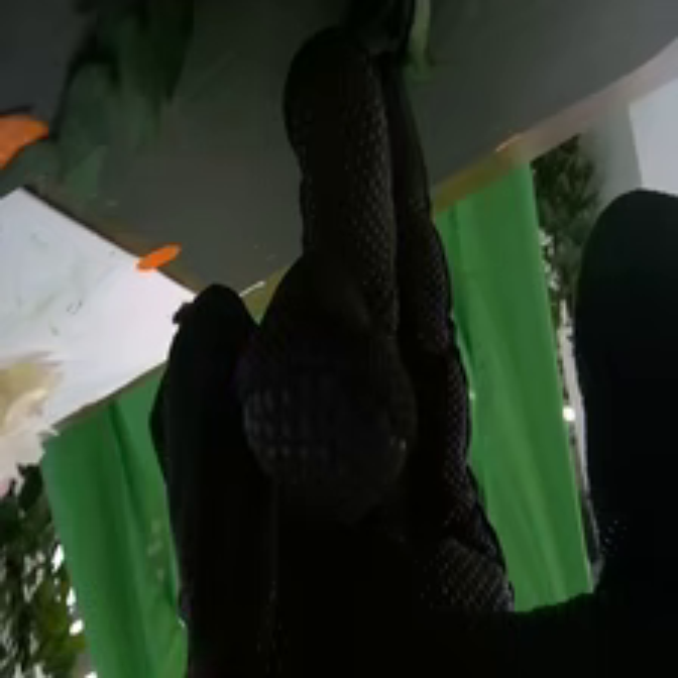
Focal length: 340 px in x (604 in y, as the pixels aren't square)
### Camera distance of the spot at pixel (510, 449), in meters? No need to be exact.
Close to 1.34 meters.

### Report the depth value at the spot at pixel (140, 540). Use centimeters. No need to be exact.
About 134 centimeters from the camera.

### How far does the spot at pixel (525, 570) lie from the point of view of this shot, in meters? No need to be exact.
1.33 meters or so.

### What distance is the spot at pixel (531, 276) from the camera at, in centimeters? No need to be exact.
133 centimeters, roughly.

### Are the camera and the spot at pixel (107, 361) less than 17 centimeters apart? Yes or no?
No

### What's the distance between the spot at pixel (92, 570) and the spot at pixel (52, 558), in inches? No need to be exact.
About 71 inches.

